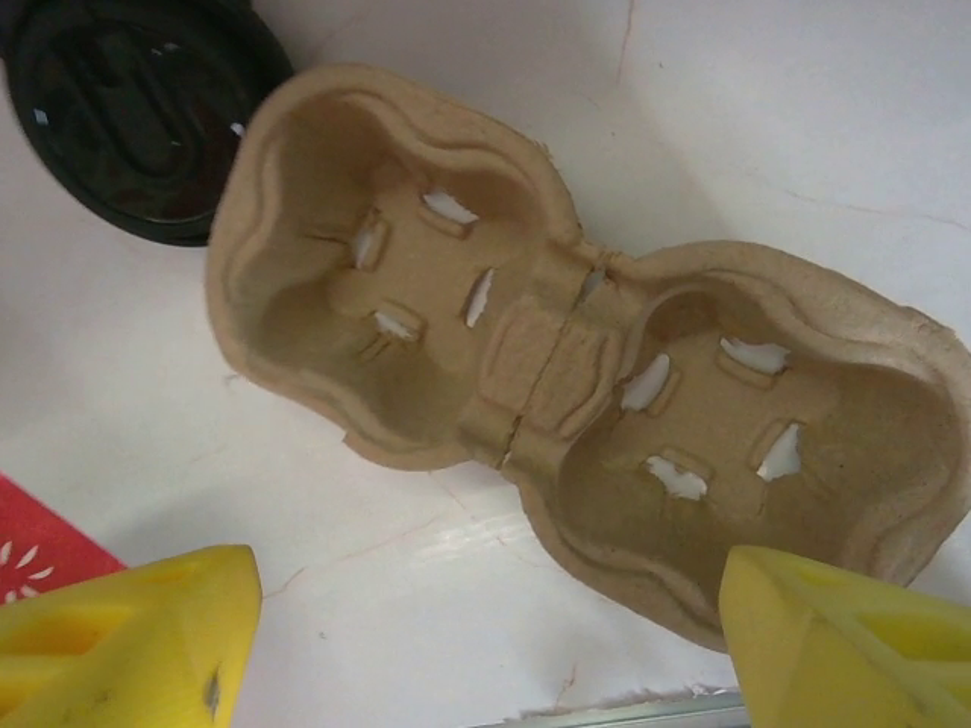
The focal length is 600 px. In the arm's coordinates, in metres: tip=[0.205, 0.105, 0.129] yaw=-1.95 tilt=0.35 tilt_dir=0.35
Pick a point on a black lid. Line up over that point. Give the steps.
Black lid: pixel (137, 94)
Going straight down, the gripper lands at: (554, 432)
Error right in the image ≈ -0.126 m
Error up in the image ≈ 0.094 m
Image right, in the arm's axes = (cos(yaw), sin(yaw)) = (cos(-1.95), sin(-1.95)) = (-0.370, -0.929)
Image up, in the arm's axes = (-sin(yaw), cos(yaw)) = (0.929, -0.370)
Move = error right × image right + error up × image up = -0.126 × (-0.370, -0.929) + 0.094 × (0.929, -0.370) = (0.134, 0.082) m
Goal = tip + move = (0.205, 0.105) + (0.134, 0.082) = (0.339, 0.187) m
Distance to move = √(0.134² + 0.082²) = 0.157 m
Lined up to begin with (within 0.02 m)? 0.157 ≥ 0.02, so no
